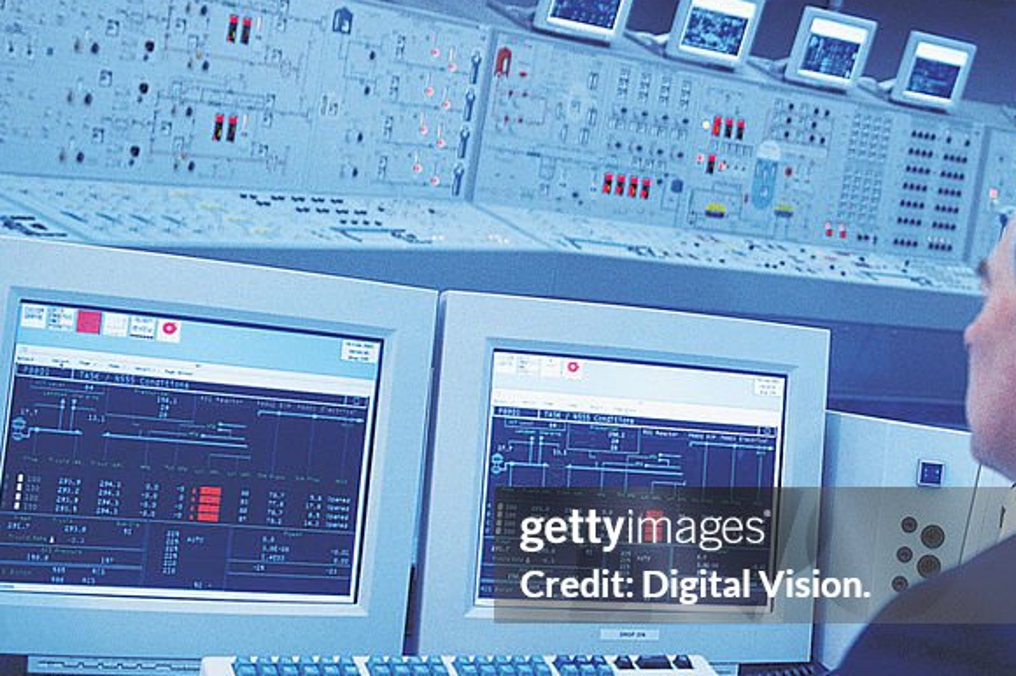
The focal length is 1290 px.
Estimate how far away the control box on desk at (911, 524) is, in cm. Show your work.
Endpoints: (832, 411), (832, 668)
Real span ~ 36.1 cm
Span in pixels = 668 - 411 = 257 px
Depth = focal length * real span / span in pixels = 1290 * 36.1 / 257 = 181.2 cm
